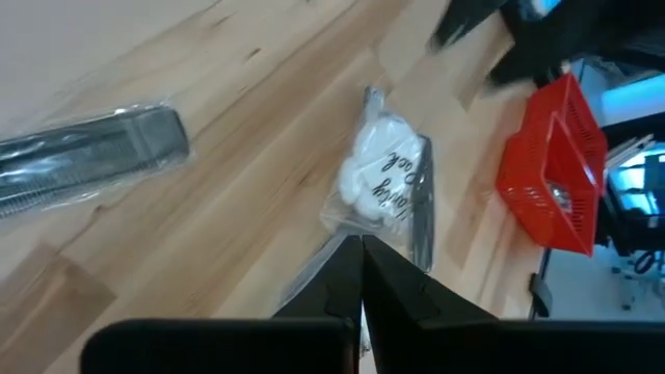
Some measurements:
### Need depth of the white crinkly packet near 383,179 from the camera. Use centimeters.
24 cm

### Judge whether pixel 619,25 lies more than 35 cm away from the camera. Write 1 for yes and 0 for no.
0

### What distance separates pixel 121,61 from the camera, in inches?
7 in

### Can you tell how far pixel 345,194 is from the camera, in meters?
0.23 m

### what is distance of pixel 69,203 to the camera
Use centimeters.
15 cm

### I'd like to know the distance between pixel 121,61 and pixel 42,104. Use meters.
0.04 m

